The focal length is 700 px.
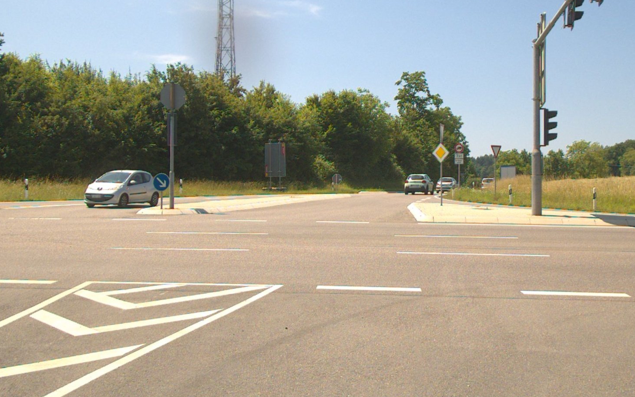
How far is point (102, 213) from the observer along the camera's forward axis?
2462 cm

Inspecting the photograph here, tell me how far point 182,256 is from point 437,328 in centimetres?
723

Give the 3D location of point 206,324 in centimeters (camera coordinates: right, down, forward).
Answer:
(-117, 127, 757)

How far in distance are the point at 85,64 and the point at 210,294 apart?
58671 mm

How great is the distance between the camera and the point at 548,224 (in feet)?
68.4

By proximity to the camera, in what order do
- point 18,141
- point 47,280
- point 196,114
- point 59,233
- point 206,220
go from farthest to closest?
point 196,114 → point 18,141 → point 206,220 → point 59,233 → point 47,280

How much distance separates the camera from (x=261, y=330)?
7.20 metres

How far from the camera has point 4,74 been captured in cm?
5473

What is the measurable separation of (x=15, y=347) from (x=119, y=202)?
22272 mm

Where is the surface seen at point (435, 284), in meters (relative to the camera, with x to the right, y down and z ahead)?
(1.74, 1.21, 10.36)

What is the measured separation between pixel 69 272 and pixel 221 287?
297 cm

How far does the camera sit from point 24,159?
50.7m

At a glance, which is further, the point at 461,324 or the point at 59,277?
the point at 59,277

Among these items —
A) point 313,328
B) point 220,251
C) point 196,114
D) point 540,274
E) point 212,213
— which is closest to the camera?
point 313,328

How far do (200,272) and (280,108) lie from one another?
62439mm

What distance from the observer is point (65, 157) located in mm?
52796

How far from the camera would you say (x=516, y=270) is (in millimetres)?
11772

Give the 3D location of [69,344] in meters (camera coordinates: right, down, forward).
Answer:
(-2.28, 1.28, 6.65)

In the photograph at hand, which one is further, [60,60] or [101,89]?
[60,60]

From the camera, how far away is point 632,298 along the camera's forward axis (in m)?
9.19

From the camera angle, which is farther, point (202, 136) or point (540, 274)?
point (202, 136)

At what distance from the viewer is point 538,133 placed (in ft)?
74.6

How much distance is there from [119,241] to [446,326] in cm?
1047
